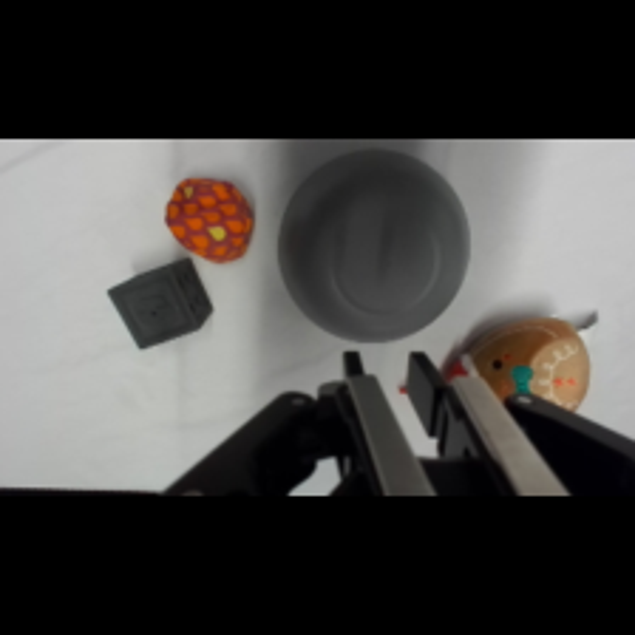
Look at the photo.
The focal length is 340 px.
Please work out how wide the orange patterned ball located at (x=211, y=219) is. (Unit: mm) No need to be exact. Just the number.
Answer: 65
The orange patterned ball located at (x=211, y=219) is how far from the camera (mm)? No need to be exact. Just the number.
Answer: 267
Can you estimate how far the grey bowl located at (x=372, y=245) is from the dark cube located at (x=160, y=301) (mm)? No need to be exact. Just the number.
Answer: 177
